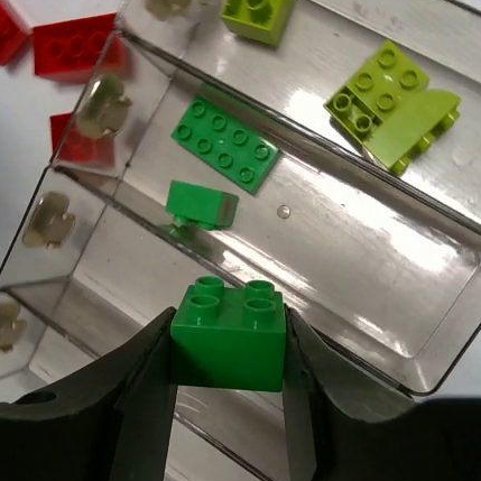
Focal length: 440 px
With the camera held level facing north, which way from centre lies the yellow-green lego at column 427, row 113, east or west?
(A) east
(B) west
Answer: (A)
If a horizontal line sweeps up the photo from its bottom edge, which would it touch first, the yellow-green lego at column 427, row 113 or the small green lego at column 225, row 330?
(A) the small green lego
(B) the yellow-green lego
Answer: (A)
If a text caption were centered exactly between the small green lego at column 225, row 330 and the yellow-green lego at column 427, row 113, on which side of the caption would the small green lego at column 225, row 330 be: right or left?
(A) right
(B) left
Answer: (B)
If a sonar at the camera pinged, whose echo would come back last, the yellow-green lego at column 427, row 113 or the small green lego at column 225, row 330?
(A) the small green lego
(B) the yellow-green lego
Answer: (B)
If the two were slid sideways, each keeping its distance from the camera, until they overlapped in the picture, which of the small green studded plastic brick at column 209, row 132 or the small green lego at column 225, row 330 would be on top?
(A) the small green studded plastic brick
(B) the small green lego
Answer: (B)
